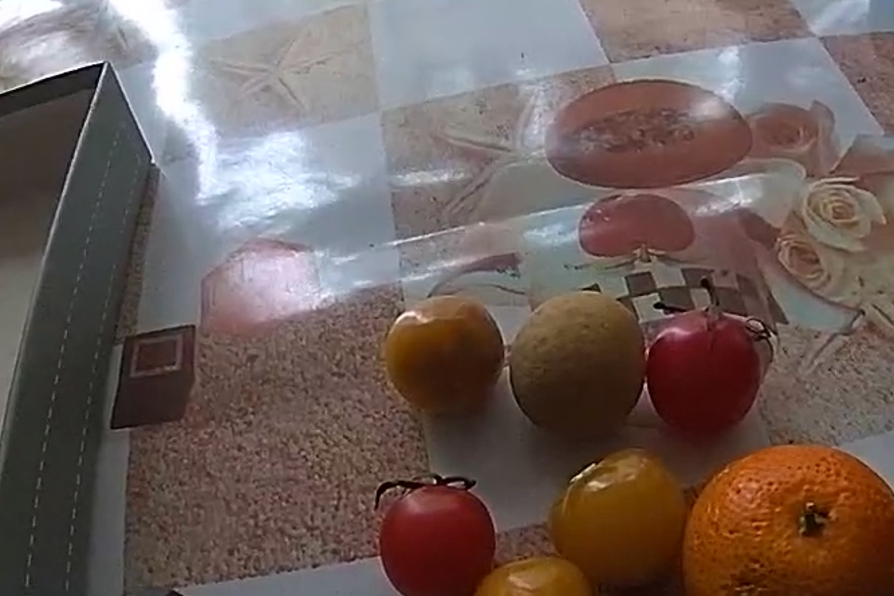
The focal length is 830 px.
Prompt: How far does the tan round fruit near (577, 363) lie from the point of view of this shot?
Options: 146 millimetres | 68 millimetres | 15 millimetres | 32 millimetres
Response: 146 millimetres

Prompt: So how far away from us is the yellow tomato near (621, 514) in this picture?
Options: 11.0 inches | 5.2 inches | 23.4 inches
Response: 5.2 inches

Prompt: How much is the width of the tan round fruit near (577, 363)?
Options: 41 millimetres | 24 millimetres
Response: 24 millimetres

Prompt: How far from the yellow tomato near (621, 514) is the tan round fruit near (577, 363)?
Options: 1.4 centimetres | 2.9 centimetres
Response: 2.9 centimetres

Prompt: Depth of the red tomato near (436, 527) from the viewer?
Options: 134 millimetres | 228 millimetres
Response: 134 millimetres

